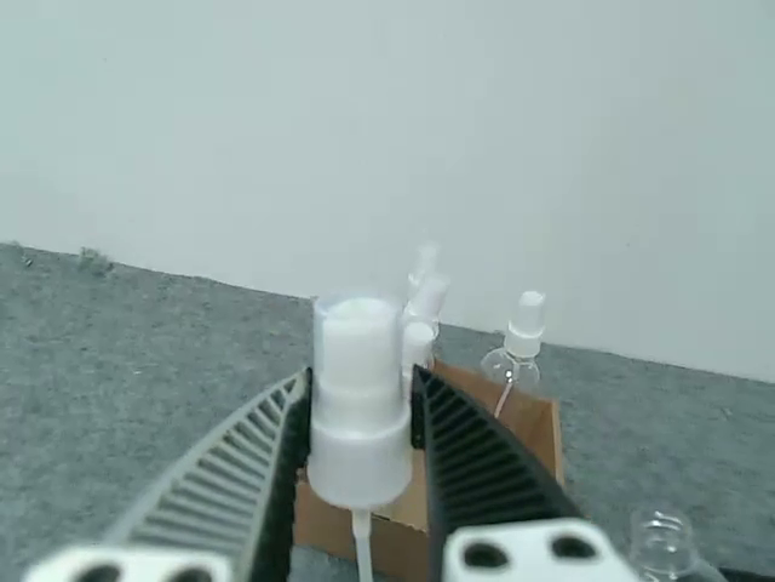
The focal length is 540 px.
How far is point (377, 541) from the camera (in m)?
0.317
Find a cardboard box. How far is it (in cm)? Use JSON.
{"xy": [323, 526], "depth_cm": 32.2}
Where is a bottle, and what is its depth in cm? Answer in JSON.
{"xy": [510, 364], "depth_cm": 38.9}
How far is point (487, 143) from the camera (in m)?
0.519
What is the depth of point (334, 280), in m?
0.588
